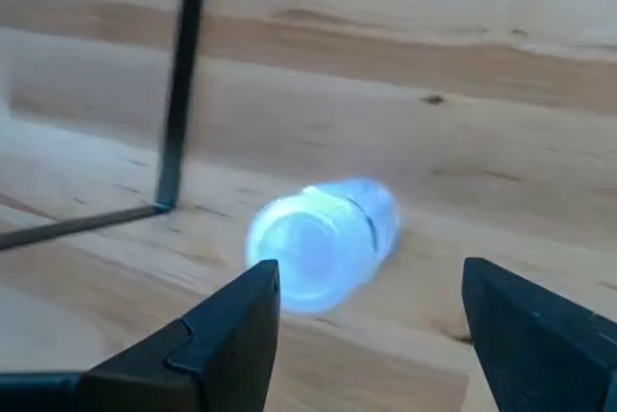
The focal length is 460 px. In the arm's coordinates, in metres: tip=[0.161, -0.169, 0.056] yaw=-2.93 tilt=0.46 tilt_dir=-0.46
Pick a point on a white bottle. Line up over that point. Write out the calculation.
White bottle: pixel (323, 228)
Spot straight below the gripper: (429, 234)
Error right in the image ≈ -0.016 m
Error up in the image ≈ 0.010 m
Image right, in the arm's axes = (cos(yaw), sin(yaw)) = (cos(-2.93), sin(-2.93)) = (-0.978, -0.210)
Image up, in the arm's axes = (-sin(yaw), cos(yaw)) = (0.210, -0.978)
Move = error right · image right + error up · image up = -0.016 · (-0.978, -0.210) + 0.010 · (0.210, -0.978) = (0.018, -0.006) m
Target = tip + move = (0.161, -0.169) + (0.018, -0.006) = (0.179, -0.175) m
Length of the move = √(0.018² + (-0.006)²) = 0.019 m
Lined up already (within 0.02 m)? 0.019 < 0.02, so yes
